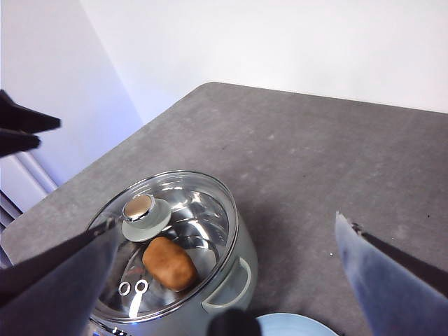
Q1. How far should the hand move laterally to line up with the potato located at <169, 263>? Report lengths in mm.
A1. 84 millimeters to the left.

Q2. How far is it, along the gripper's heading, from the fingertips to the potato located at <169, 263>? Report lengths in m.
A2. 0.251 meters.

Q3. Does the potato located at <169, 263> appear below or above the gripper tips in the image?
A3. Below.

